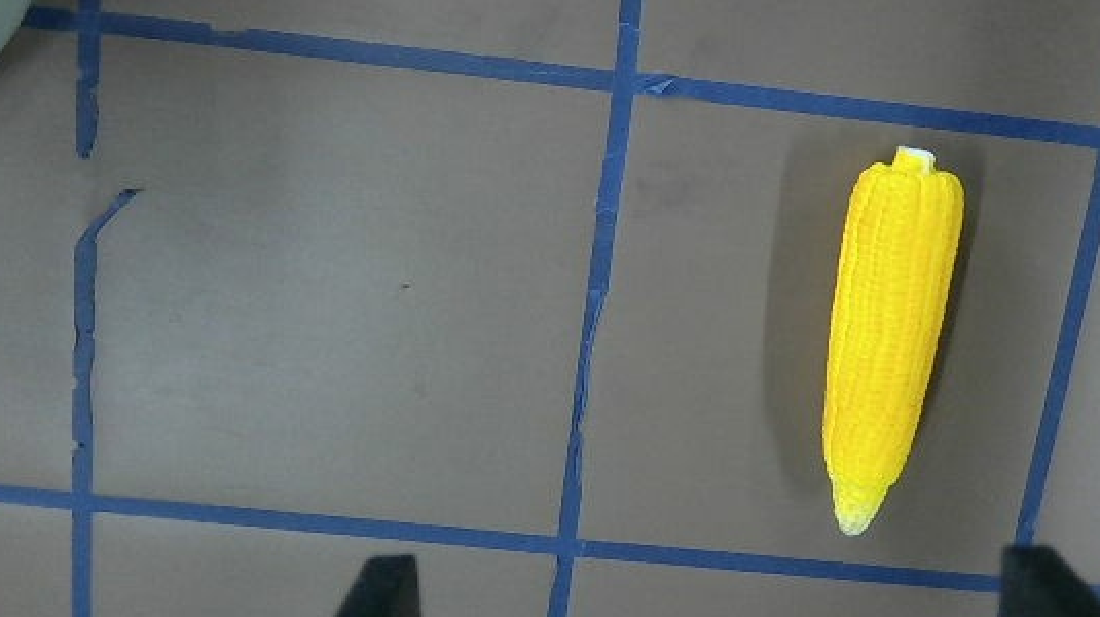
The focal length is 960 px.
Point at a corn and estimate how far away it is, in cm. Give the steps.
Position in the image: (891, 330)
Edges: (842, 528), (918, 149)
Size in the image = sqrt((918 - 842)**2 + (528 - 149)**2) = 387 px
Real size ~ 18.7 cm
Distance from the camera = focal length * real size / size in the image = 960 * 18.7 / 387 = 46.4 cm
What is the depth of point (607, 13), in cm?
44.1
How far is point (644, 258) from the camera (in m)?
0.464
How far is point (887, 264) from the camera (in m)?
0.425
